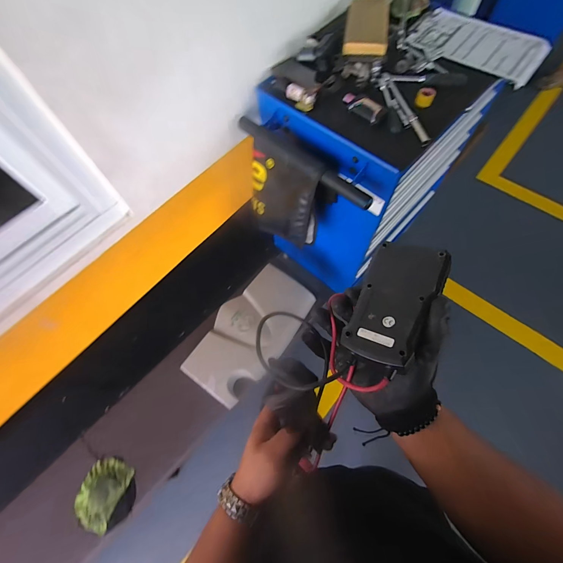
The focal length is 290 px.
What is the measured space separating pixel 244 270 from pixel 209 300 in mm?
339

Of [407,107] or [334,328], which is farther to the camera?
[407,107]

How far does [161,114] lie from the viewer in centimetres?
67.5

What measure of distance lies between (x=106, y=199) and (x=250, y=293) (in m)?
0.532

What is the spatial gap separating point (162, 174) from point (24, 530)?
114.5 centimetres

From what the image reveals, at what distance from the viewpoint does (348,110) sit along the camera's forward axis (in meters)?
0.716

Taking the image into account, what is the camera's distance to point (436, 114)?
0.733m

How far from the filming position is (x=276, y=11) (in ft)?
2.570

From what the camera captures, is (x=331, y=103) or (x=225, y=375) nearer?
(x=331, y=103)

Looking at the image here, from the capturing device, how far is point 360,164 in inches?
27.23

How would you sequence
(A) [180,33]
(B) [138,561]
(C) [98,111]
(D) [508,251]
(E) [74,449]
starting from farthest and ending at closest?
1. (D) [508,251]
2. (B) [138,561]
3. (E) [74,449]
4. (A) [180,33]
5. (C) [98,111]

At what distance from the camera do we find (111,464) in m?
0.906

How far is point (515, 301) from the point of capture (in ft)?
6.394

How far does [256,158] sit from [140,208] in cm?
33.5

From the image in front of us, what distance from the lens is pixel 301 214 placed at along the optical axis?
80.5 centimetres

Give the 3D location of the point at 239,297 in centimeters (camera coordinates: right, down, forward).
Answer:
(-15.2, 5.7, 104.9)

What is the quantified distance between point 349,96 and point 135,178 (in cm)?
56.2

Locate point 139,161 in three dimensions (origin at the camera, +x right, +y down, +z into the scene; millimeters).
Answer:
(-336, -285, 683)

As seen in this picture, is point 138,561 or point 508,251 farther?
point 508,251

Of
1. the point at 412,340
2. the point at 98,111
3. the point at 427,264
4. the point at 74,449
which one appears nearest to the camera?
the point at 412,340

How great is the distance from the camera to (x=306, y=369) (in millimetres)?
354

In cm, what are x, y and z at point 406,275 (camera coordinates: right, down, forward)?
(13.8, -0.6, 31.8)

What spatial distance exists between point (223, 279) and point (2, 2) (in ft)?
5.243
